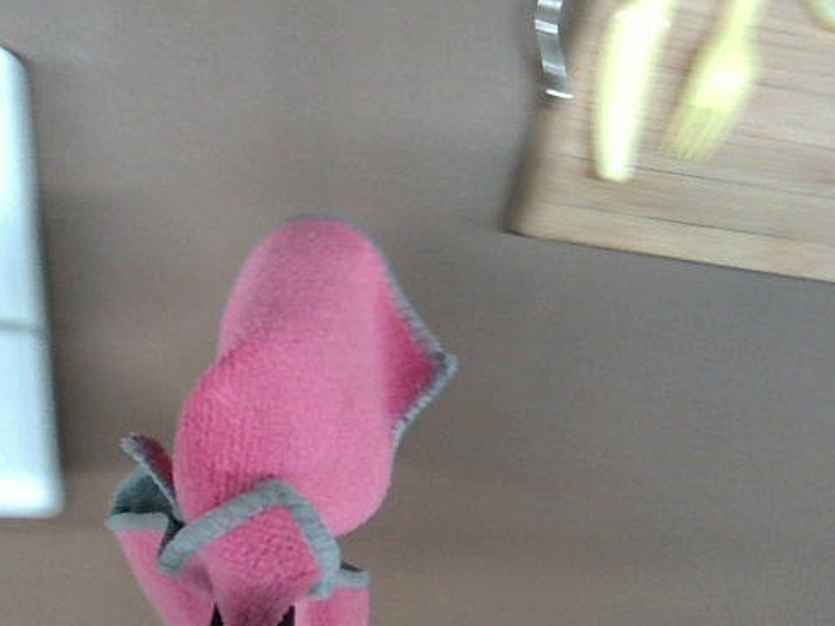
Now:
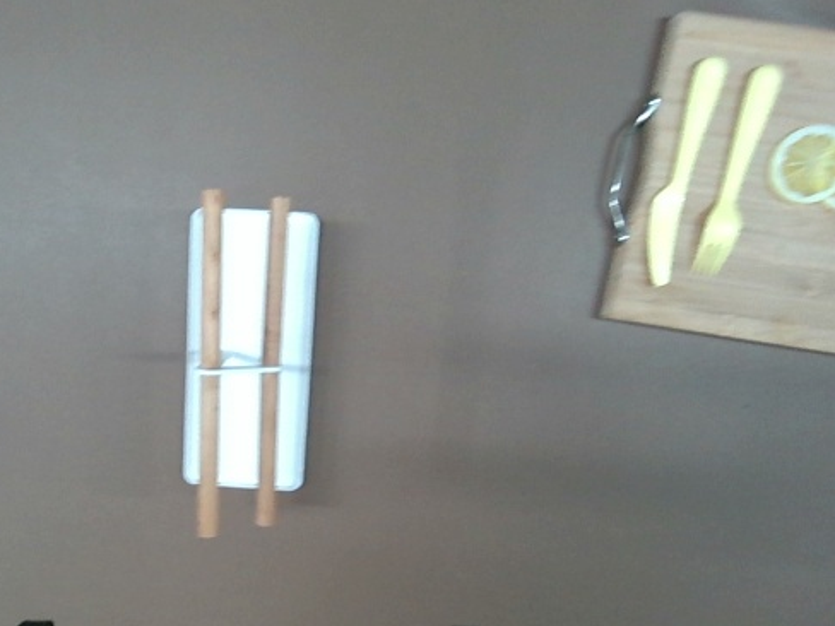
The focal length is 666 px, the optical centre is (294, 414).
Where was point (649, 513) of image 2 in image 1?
[568, 513]
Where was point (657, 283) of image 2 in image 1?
[609, 175]
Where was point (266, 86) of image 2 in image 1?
out of view
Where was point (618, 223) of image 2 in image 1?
[550, 64]
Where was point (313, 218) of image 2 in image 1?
[2, 52]
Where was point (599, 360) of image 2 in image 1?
[510, 299]
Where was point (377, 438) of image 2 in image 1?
[168, 428]
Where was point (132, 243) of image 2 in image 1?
out of view
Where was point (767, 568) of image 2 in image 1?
[713, 571]
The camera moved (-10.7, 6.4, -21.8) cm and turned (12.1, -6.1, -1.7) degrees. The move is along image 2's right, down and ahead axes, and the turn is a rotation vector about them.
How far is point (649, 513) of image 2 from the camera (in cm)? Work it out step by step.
Match in image 1: (568, 513)
Lens distortion: small
Without the rotation = (568, 513) rotated by (-12.1, 6.1, 1.7) degrees = (669, 684)
Disparity in y = 684 - 513 = 171 px
Pixels from centre = 684 - 414 = 270 px
Depth = (focal length · move down - pixels from centre · move ahead) / disparity = (666 · 6.4 - 270 · (-21.8)) / 171 = (4262.4 - (-5886)) / 171 = 10148.4 / 171 = 59.3 cm
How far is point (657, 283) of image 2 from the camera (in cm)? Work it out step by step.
Match in image 1: (609, 175)
Lens distortion: small
Without the rotation = (609, 175) rotated by (-12.1, 6.1, 1.7) degrees = (687, 326)
Disparity in y = 326 - 283 = 43 px
Pixels from centre = 326 - 414 = -88 px
Depth = (focal length · move down - pixels from centre · move ahead) / disparity = (666 · 6.4 - (-88) · (-21.8)) / 43 = (4262.4 - 1918.4) / 43 = 2344 / 43 = 54.5 cm
